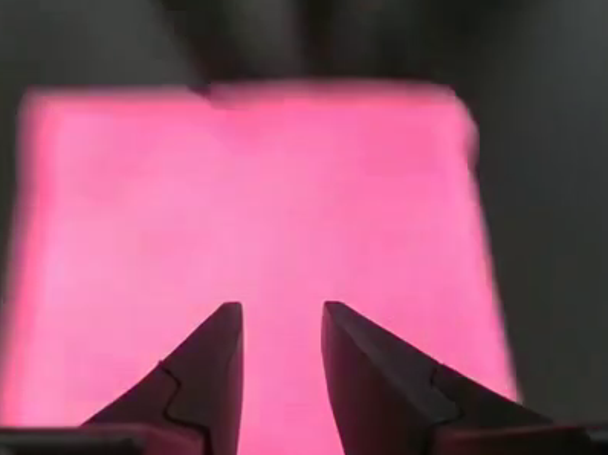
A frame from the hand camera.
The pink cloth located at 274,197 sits 0.080 m from the gripper's fingertips.
